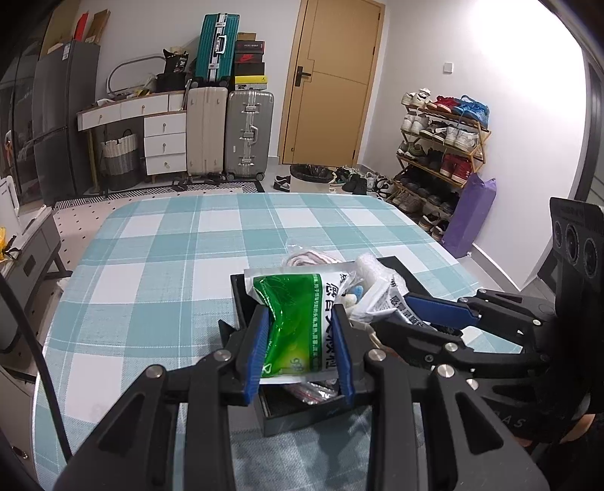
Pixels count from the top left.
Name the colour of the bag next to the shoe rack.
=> Purple
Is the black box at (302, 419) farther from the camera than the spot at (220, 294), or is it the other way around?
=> The spot at (220, 294)
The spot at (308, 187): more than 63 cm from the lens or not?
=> Yep
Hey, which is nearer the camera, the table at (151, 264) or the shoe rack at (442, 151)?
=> The table
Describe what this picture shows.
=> Black robotic grippers hold a green and white packet over an open black box of items on a table, with suitcases, a door and a rack of shoes in the background.
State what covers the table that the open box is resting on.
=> A checked tablecloth
